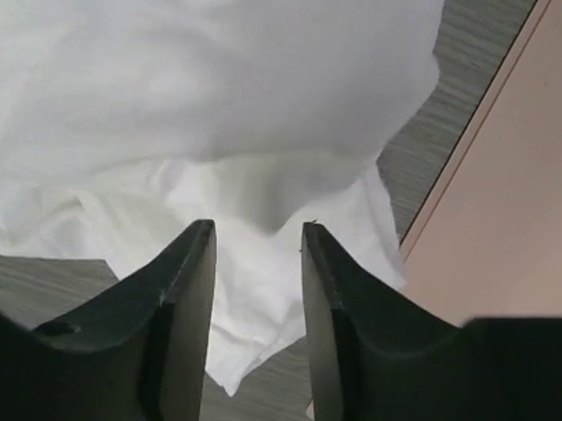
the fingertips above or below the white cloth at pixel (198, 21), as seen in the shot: below
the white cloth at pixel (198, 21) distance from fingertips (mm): 69
